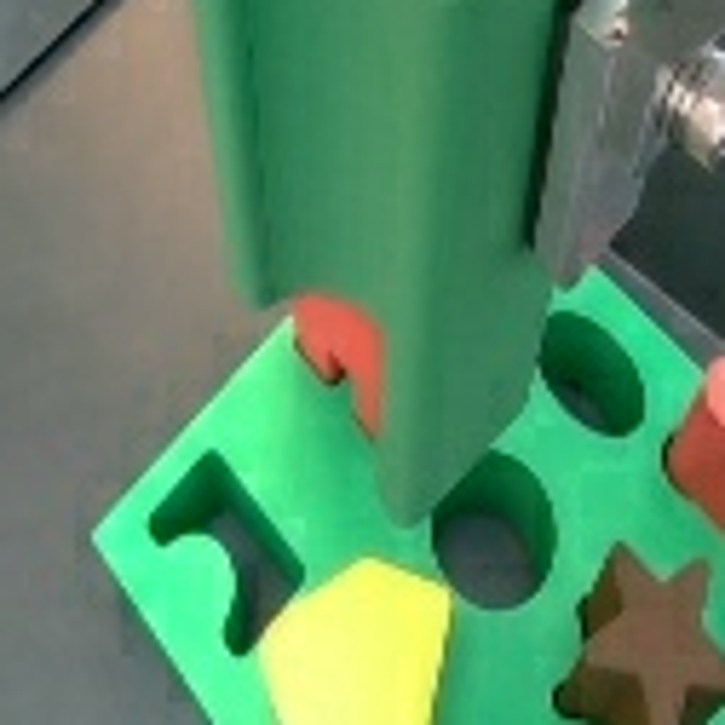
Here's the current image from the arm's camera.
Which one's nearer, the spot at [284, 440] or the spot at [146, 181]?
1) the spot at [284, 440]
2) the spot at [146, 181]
1) the spot at [284, 440]
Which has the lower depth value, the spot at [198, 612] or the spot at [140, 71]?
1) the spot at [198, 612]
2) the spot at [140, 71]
1) the spot at [198, 612]
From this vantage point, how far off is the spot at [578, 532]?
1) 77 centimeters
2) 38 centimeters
2) 38 centimeters
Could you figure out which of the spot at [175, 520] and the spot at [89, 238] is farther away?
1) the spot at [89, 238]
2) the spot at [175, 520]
1) the spot at [89, 238]
